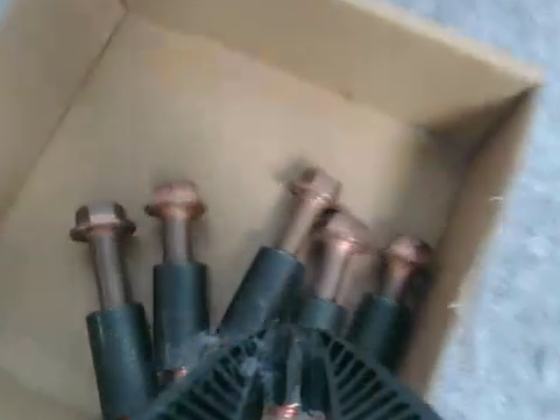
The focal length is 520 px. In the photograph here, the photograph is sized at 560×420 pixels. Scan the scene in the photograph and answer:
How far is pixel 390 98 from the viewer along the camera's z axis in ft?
0.641

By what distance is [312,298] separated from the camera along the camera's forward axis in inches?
6.91

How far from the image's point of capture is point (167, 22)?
215 mm

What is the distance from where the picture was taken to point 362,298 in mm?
183

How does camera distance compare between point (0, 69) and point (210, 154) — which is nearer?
point (0, 69)

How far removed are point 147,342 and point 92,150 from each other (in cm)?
7.7

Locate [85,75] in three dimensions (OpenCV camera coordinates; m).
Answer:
(-0.071, -0.049, 0.205)

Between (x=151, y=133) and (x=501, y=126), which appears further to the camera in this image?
(x=151, y=133)

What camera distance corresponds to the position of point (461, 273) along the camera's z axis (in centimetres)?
14.9

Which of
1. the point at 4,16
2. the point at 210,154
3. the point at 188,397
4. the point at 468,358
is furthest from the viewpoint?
the point at 210,154

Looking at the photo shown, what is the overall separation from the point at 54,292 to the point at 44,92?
6.8 centimetres

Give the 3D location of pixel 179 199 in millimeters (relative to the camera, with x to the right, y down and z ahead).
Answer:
(-34, -3, 184)

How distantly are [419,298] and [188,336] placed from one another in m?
0.079

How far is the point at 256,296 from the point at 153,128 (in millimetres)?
79

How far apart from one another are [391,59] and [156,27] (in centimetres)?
9.8

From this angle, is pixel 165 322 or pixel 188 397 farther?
pixel 165 322

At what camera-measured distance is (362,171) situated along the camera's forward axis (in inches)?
7.93

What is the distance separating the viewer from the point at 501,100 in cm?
16.8

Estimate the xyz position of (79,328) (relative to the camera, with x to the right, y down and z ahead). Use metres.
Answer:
(-0.069, 0.041, 0.187)

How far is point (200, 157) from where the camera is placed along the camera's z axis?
20.5 cm

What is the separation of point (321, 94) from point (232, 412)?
0.143 metres

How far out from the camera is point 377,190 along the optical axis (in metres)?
0.199

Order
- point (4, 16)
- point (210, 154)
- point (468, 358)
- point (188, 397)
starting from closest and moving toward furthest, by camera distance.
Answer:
point (188, 397) < point (4, 16) < point (468, 358) < point (210, 154)
